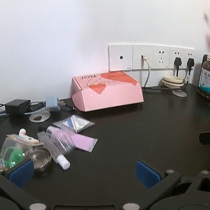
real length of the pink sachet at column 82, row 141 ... 4.7 cm
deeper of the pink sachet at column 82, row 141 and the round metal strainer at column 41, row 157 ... the pink sachet
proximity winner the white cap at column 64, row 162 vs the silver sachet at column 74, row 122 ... the white cap
